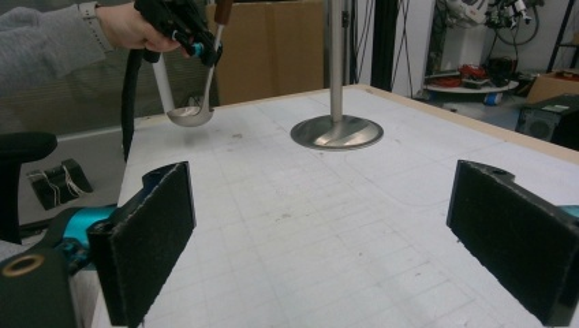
The ladle near x=191, y=115 lies at a distance from pixel x=318, y=257 of about 35 centimetres.
From the viewpoint of this photo, pixel x=449, y=56 is 327 centimetres away.
Seen from the camera, the ladle near x=191, y=115 lies at a depth of 49 centimetres.
The distance separating pixel x=493, y=160 and pixel x=273, y=37 is roughly 173 centimetres.
From pixel x=449, y=56 to pixel x=58, y=104 it is 387 centimetres.
From the camera, pixel x=37, y=29 is more distant than pixel x=318, y=257 by 15 centimetres.
The distance of pixel x=37, y=29 from pixel x=223, y=120 is about 29 centimetres.
In camera coordinates, pixel x=273, y=37 has a depth of 185 centimetres.
